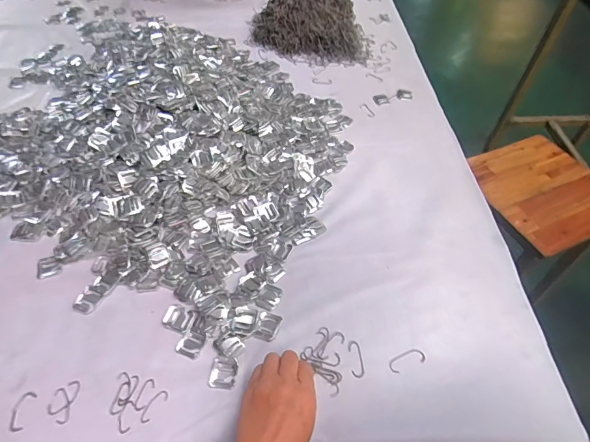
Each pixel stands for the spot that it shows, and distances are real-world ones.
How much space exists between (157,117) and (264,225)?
26.5 cm

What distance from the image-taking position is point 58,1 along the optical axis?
1024 mm

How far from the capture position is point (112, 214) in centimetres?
56.4

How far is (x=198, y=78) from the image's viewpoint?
27.95 inches

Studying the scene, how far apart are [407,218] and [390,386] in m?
0.26

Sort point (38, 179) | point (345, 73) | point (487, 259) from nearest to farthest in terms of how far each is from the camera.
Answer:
point (487, 259) < point (38, 179) < point (345, 73)

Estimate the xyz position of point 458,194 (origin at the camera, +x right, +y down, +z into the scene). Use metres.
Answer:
(0.271, -0.045, 0.622)

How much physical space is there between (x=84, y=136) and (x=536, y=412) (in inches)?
28.91

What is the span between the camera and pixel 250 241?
555mm

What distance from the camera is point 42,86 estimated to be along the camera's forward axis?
0.78 meters

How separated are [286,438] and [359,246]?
28.8cm

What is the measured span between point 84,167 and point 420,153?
56.9 centimetres

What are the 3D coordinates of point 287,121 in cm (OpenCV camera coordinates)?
(-1.4, -19.1, 71.8)

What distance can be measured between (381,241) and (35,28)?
101.0 centimetres

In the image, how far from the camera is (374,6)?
3.437 feet

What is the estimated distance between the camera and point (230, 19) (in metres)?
1.00

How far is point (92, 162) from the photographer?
60.0cm

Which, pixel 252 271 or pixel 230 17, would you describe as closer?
pixel 252 271

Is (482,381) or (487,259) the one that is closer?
(482,381)

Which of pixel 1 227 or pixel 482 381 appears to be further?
pixel 1 227

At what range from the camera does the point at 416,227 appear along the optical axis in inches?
22.92

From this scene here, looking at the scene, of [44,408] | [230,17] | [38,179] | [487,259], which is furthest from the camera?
[230,17]

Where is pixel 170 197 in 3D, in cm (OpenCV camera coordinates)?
(-19.1, -3.7, 57.9)
